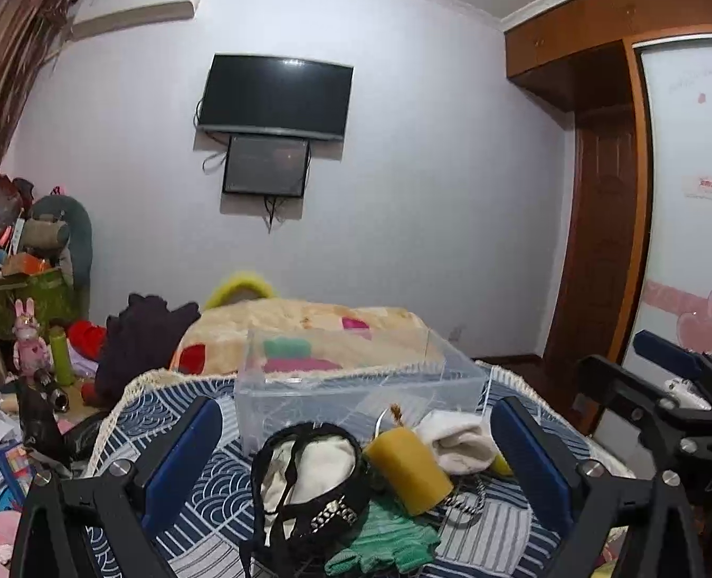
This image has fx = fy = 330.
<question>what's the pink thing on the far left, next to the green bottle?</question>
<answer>pink rabbit figure</answer>
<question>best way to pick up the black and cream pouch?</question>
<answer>grip its black strap or rim</answer>
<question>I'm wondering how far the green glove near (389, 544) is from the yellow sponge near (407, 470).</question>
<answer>The yellow sponge near (407, 470) and the green glove near (389, 544) are 5.4 cm apart.</answer>
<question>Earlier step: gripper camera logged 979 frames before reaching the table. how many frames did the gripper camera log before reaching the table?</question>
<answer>It logged 979 frames.</answer>
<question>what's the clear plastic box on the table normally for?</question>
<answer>It's used for storing and organizing items.</answer>
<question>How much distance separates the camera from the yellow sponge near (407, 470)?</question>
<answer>As far as I can tell, the yellow sponge near (407, 470) is 19.0 cm from the camera.</answer>
